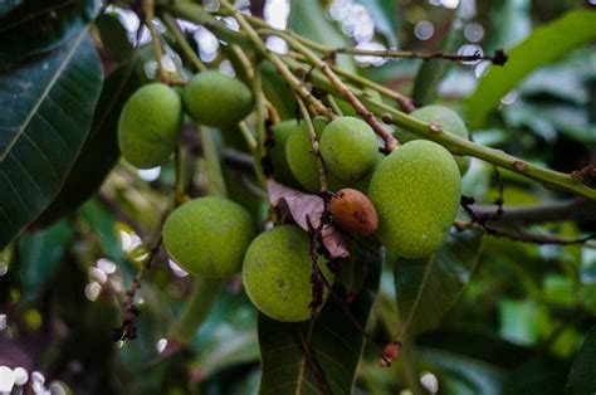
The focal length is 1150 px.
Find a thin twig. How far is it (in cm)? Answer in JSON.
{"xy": [340, 88], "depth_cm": 63.2}
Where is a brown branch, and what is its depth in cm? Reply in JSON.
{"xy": [426, 54], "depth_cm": 69.7}
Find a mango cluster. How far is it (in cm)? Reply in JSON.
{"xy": [352, 178], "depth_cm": 61.1}
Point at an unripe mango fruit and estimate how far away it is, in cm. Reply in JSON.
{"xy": [415, 198], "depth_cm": 58.3}
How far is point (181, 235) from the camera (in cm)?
65.9
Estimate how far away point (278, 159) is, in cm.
70.1
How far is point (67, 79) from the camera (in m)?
0.728
